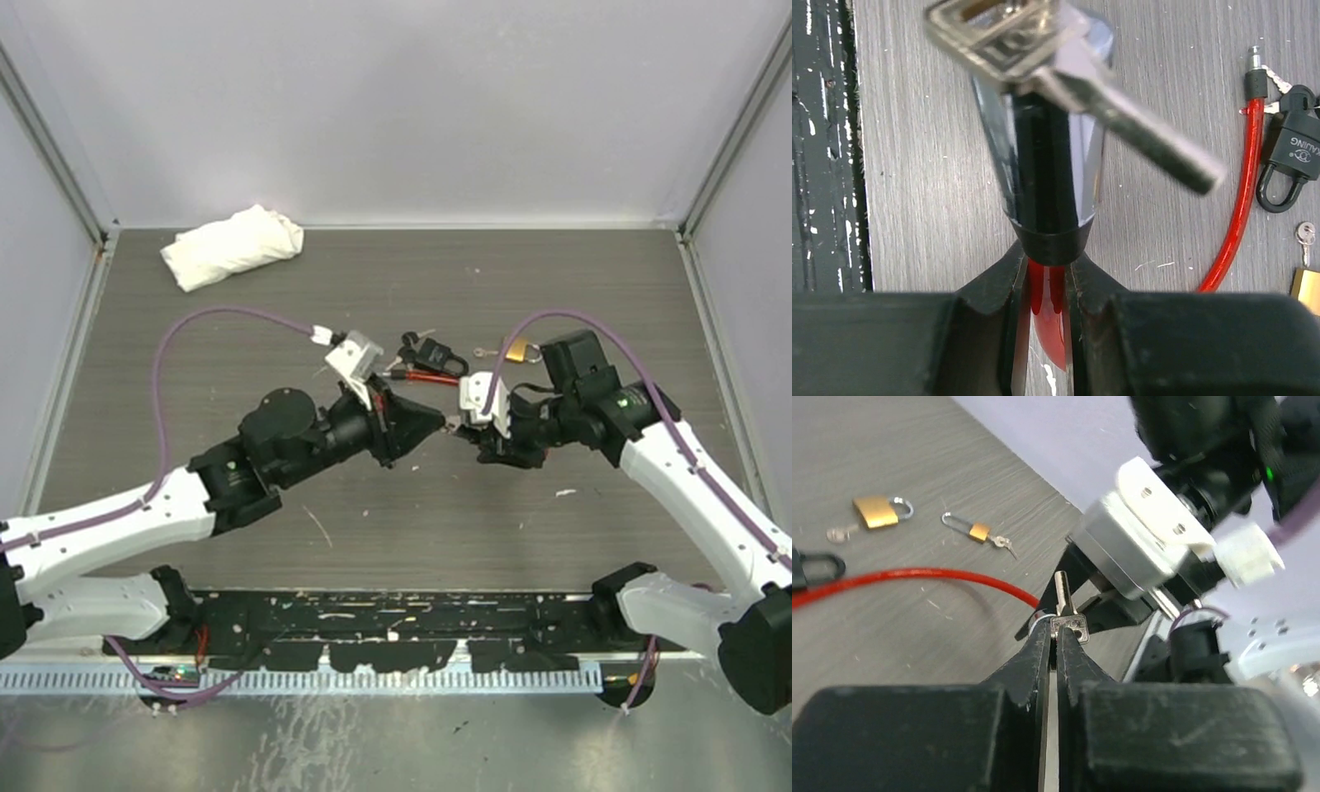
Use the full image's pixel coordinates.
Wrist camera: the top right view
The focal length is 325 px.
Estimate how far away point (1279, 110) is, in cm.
30.7
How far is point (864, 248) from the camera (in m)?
0.282
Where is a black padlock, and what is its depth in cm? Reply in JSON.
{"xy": [1291, 157], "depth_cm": 28.6}
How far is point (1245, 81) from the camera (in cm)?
30.7
